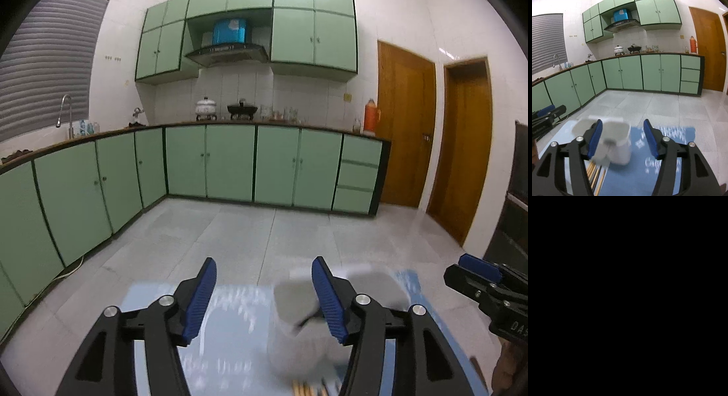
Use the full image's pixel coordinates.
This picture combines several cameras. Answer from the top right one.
The holder at (x=620, y=145) is how far from the surface at (x=644, y=51)?
A) 1058 mm
B) 1800 mm
C) 622 mm
B) 1800 mm
The holder at (x=620, y=145) — depth?
A) 167 mm
B) 285 mm
C) 98 mm
D) 57 mm
A) 167 mm
I'm trying to tell which is farther from the camera, the mat at (x=638, y=155) or the surface at (x=605, y=145).
A) the surface at (x=605, y=145)
B) the mat at (x=638, y=155)
B) the mat at (x=638, y=155)
Give me the depth of the surface at (x=559, y=94).
A) 1150 mm
B) 1896 mm
A) 1150 mm
Of the surface at (x=617, y=96) and the surface at (x=625, y=173), which one is farther from the camera?
A) the surface at (x=617, y=96)
B) the surface at (x=625, y=173)
A) the surface at (x=617, y=96)
From where the camera is, is the surface at (x=640, y=161) the more distant one compared to the surface at (x=578, y=146)?
A) No
B) Yes
B) Yes
